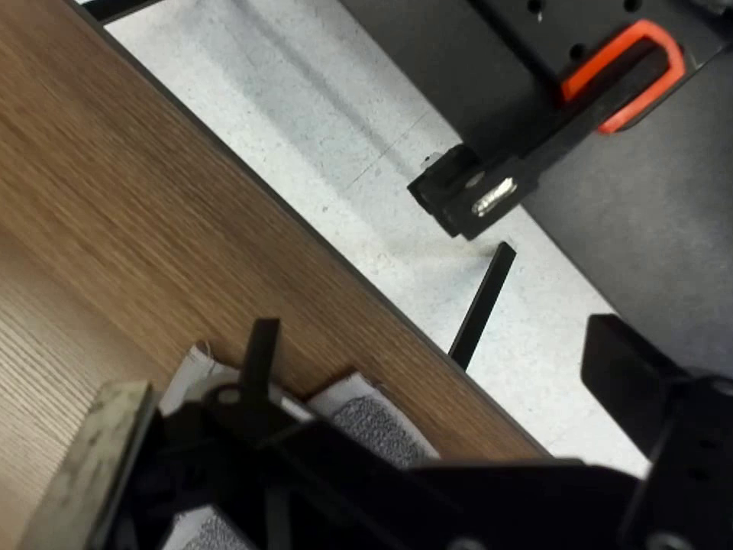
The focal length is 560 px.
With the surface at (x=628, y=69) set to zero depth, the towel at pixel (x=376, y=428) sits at five centimetres.
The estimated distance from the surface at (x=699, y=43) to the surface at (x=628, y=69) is three centimetres.
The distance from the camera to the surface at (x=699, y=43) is twenty-five centimetres.
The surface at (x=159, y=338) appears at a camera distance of twenty-nine centimetres.
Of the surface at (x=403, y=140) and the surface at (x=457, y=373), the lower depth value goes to the surface at (x=457, y=373).
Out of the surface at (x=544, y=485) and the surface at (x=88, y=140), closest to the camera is the surface at (x=544, y=485).
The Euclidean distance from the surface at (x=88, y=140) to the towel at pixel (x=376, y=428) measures twenty centimetres.
